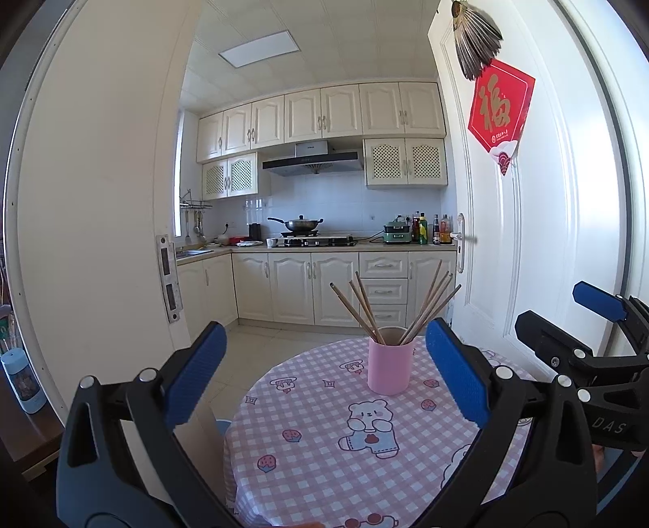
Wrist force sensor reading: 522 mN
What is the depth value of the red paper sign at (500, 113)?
About 53.3 cm
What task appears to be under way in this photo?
The grippers appear to be positioned to handle the pink cup or the wooden sticks in it.
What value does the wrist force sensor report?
522 mN
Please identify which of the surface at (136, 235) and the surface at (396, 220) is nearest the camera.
The surface at (136, 235)
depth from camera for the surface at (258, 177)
About 244.4 cm
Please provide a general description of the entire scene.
The view passes through an open doorway into a kitchen with cream cabinets, a range hood and a pan on the stove. In the foreground, a table with a checked, cartoon-patterned cloth holds a pink cup containing several wooden sticks. Black gripper parts with blue pads are visible at the lower edges.
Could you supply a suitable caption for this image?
Robotic grippers face a pink cup of wooden sticks on a table beside a kitchen doorway.
